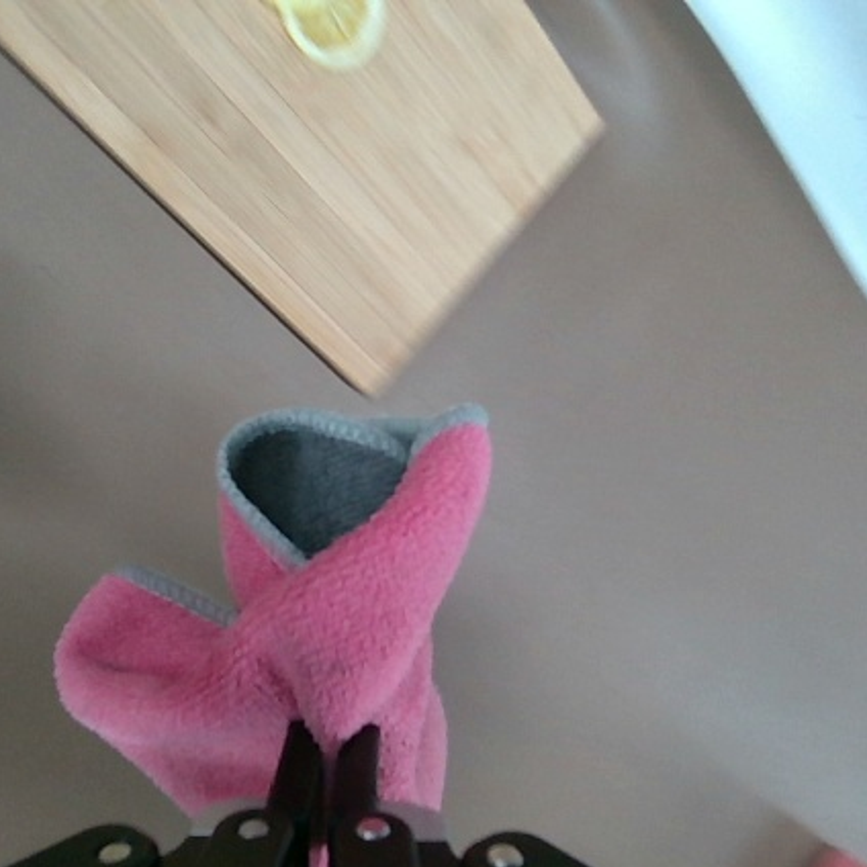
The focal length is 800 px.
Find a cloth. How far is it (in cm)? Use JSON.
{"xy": [350, 653], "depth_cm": 14.6}
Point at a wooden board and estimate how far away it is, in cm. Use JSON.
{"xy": [360, 193], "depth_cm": 47.0}
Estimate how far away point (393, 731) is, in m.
0.153
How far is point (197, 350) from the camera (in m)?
0.468
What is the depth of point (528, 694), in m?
0.650
